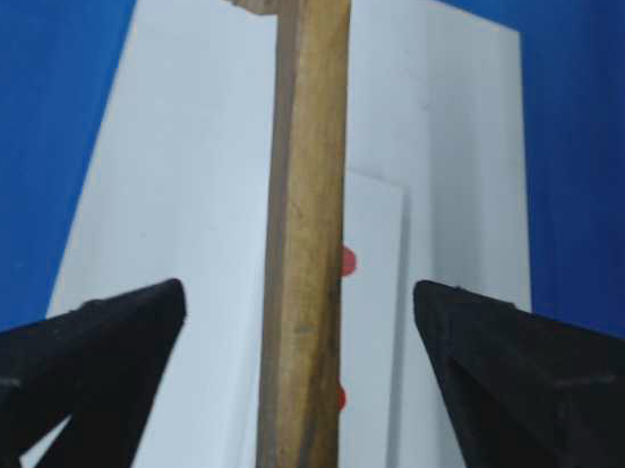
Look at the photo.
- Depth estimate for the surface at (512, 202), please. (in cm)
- 39.0cm.
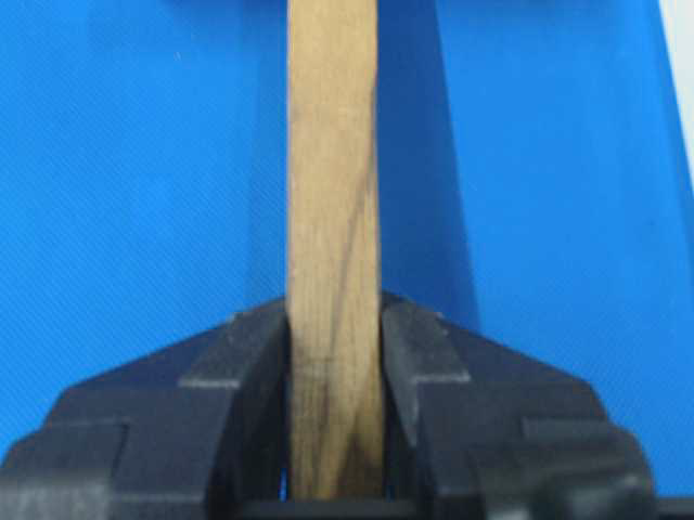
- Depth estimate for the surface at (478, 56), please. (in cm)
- 19.6cm.
